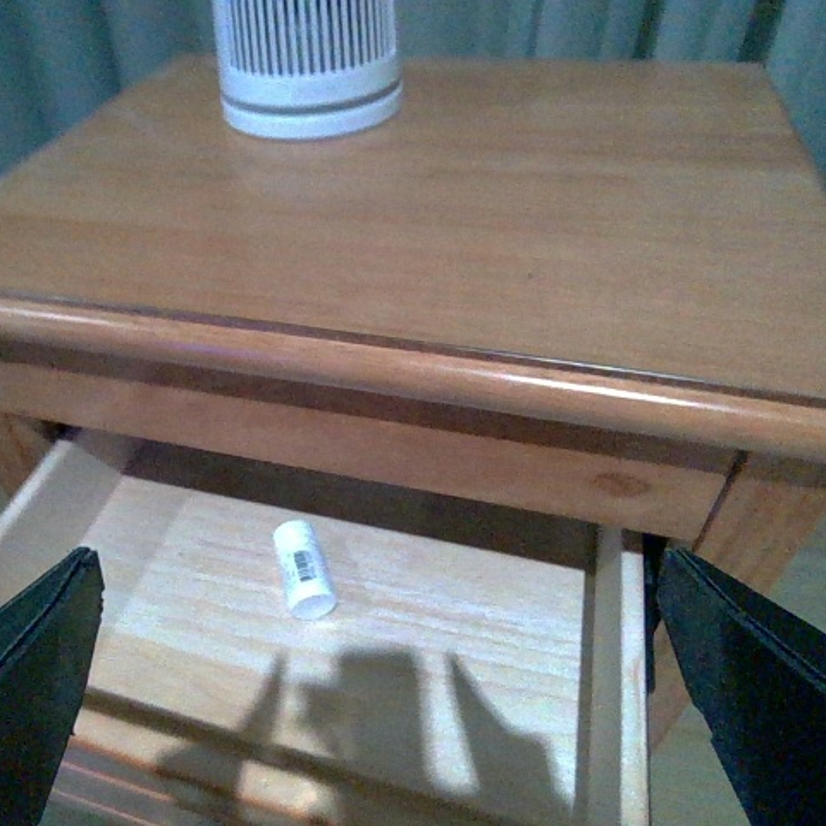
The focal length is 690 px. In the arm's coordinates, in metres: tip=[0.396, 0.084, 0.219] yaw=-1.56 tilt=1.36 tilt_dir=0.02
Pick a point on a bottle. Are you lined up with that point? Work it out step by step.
Bottle: pixel (305, 567)
Going straight down, the gripper lands at: (364, 766)
Error right in the image: about -0.025 m
Error up in the image: about 0.187 m
Image right, in the arm's axes = (cos(yaw), sin(yaw)) = (cos(-1.56), sin(-1.56)) = (0.011, -1.000)
Image up, in the arm's axes = (-sin(yaw), cos(yaw)) = (1.000, 0.011)
Move = error right * image right + error up * image up = -0.025 * (0.011, -1.000) + 0.187 * (1.000, 0.011) = (0.187, 0.027) m
Target = tip + move = (0.396, 0.084) + (0.187, 0.027) = (0.583, 0.111) m
Length of the move = sqrt(0.187^2 + 0.027^2) = 0.189 m
Lined up (within 0.02 m)? 0.189 >= 0.02, so no
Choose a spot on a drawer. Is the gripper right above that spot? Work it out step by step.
Drawer: pixel (493, 620)
Going straight down, the gripper lands at: (364, 766)
Error right in the image: about 0.086 m
Error up in the image: about 0.163 m
Image right, in the arm's axes = (cos(yaw), sin(yaw)) = (cos(-1.56), sin(-1.56)) = (0.011, -1.000)
Image up, in the arm's axes = (-sin(yaw), cos(yaw)) = (1.000, 0.011)
Move = error right * image right + error up * image up = 0.086 * (0.011, -1.000) + 0.163 * (1.000, 0.011) = (0.164, -0.084) m
Target = tip + move = (0.396, 0.084) + (0.164, -0.084) = (0.560, 0.000) m
Length of the move = sqrt(0.164^2 + (-0.084)^2) = 0.184 m
Lined up (within 0.02 m)? 0.184 >= 0.02, so no
